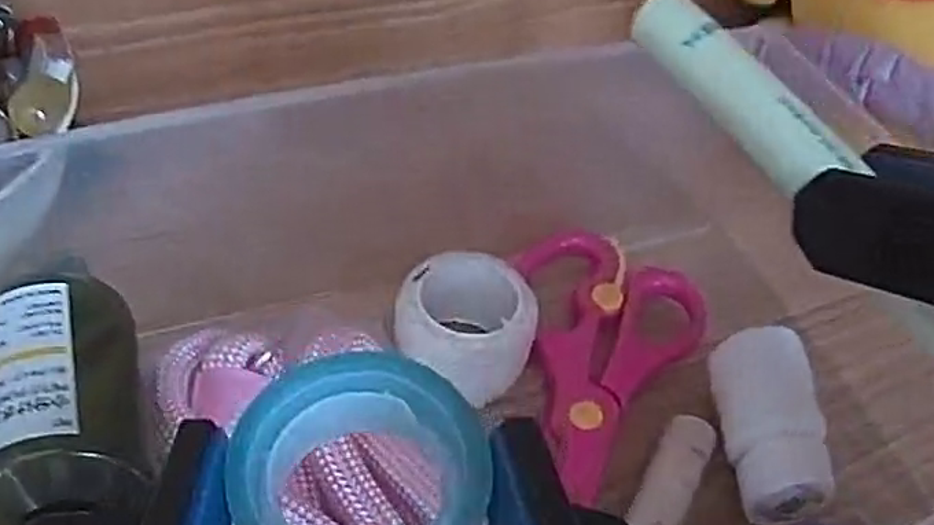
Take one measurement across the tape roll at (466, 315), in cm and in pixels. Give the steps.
Actual size ≈ 3.9 cm
Edges: (408, 274), (526, 361)
Apparent size = √((526 - 408)² + (361 - 274)²) = 147 px
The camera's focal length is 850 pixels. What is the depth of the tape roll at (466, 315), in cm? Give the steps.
Depth = focal length · actual size / apparent size = 850 · 3.9 / 147 = 22.6 cm
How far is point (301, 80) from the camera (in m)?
0.329
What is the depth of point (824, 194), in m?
0.131
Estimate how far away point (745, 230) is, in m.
0.276
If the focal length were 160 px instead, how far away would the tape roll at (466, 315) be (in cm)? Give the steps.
Depth = focal length · actual size / apparent size = 160 · 3.9 / 147 = 4.2 cm
